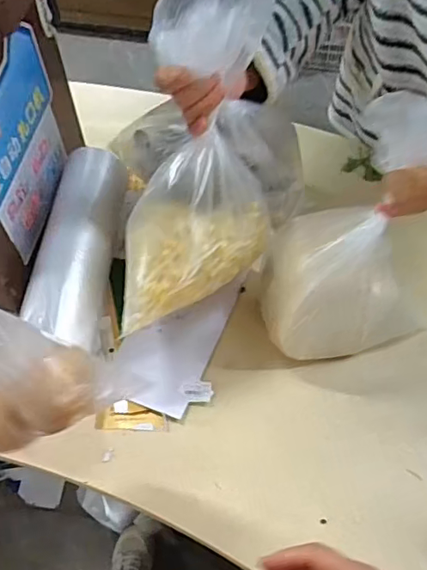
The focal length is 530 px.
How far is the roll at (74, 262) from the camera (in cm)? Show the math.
Endpoints: (87, 147), (63, 342)
Actual span ≈ 26.8 cm
Apparent span = √((87 − 63)² + (342 − 147)²) = 196 px
Distance = focal length × actual span ÷ apparent span = 530 × 26.8 ÷ 196 = 72.5 cm
